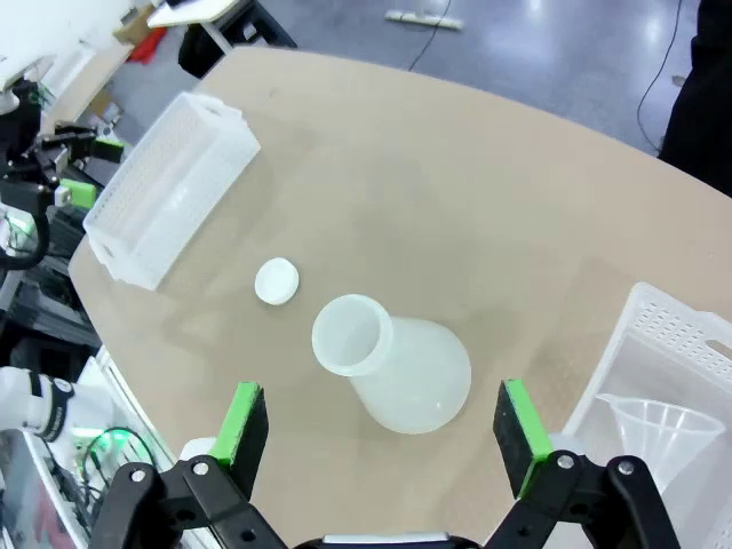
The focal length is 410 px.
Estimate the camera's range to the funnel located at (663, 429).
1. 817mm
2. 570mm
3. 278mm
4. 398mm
3.
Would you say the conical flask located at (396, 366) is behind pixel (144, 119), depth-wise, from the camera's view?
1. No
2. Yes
1.
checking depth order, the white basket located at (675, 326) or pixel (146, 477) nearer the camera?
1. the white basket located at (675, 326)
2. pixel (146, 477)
2.
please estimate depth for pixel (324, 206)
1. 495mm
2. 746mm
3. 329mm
1.
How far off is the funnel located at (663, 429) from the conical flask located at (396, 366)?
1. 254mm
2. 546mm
1.
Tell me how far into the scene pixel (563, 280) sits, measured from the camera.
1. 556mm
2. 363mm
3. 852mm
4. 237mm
2.
